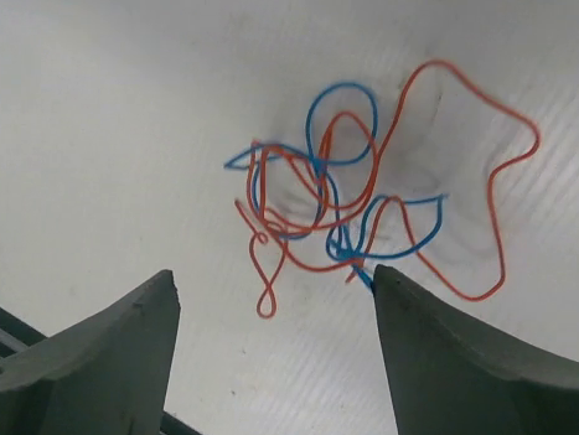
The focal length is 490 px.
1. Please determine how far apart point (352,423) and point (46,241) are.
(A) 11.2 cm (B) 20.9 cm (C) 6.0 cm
B
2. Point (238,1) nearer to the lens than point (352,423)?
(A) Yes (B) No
A
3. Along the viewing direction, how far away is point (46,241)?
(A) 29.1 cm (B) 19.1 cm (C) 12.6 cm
A
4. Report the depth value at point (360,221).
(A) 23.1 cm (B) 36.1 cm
A
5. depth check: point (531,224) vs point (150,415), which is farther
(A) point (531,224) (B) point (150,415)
A
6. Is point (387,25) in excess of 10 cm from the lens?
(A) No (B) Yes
B
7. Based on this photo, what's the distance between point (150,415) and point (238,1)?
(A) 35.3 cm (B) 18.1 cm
B
